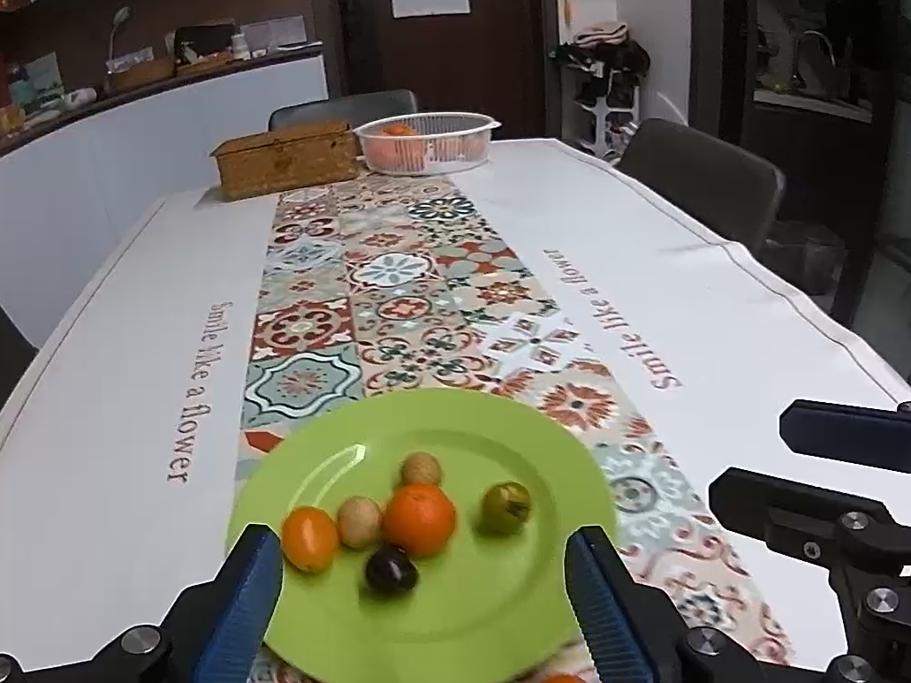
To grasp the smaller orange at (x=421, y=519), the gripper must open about 3.7 centimeters.
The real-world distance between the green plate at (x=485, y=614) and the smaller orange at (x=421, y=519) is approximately 6.0 centimeters.
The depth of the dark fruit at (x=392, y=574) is 26.0 centimeters.
